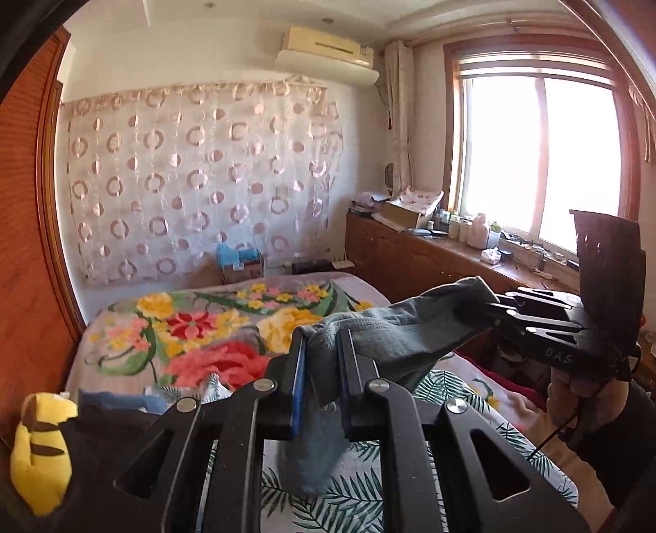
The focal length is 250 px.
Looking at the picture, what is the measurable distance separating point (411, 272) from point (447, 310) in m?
1.59

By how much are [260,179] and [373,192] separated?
1018 millimetres

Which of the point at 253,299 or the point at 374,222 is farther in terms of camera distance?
the point at 374,222

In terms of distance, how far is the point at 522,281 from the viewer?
98.6 cm

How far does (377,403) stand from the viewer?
7.1 cm

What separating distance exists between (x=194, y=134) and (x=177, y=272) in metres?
1.03

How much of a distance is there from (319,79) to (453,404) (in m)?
2.22

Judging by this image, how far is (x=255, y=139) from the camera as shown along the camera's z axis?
5.294 feet

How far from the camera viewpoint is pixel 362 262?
2.11 m

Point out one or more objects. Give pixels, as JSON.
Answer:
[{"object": "yellow plush toy", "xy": [37, 447]}]

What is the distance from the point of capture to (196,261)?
1.76 m

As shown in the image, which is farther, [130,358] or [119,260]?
[119,260]

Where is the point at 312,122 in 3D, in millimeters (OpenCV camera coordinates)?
(-72, -1205, 1741)

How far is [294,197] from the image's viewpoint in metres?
1.92

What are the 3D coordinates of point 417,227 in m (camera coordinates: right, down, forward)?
(0.677, -0.340, 1.675)

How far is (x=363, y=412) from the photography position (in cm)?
6.9

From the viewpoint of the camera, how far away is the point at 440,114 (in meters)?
1.54

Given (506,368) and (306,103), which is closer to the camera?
(506,368)
